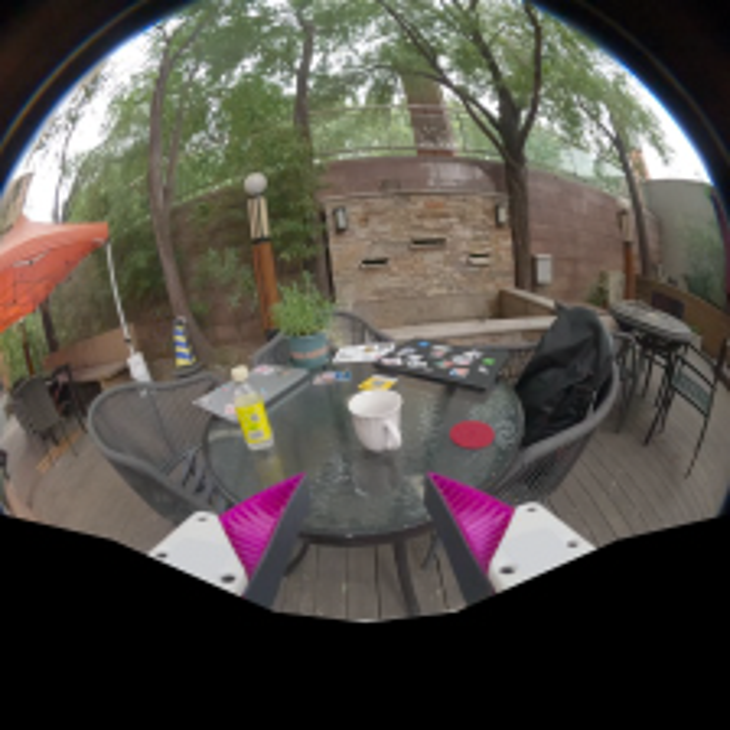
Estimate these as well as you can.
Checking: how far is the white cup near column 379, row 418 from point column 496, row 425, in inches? 10.2 in
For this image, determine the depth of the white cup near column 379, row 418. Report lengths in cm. 46.3 cm
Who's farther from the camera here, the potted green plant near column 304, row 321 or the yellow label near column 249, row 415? The potted green plant
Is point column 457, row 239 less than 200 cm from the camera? No
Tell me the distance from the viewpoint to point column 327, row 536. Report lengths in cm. 35.3 cm
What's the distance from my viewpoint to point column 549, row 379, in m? 0.673 m
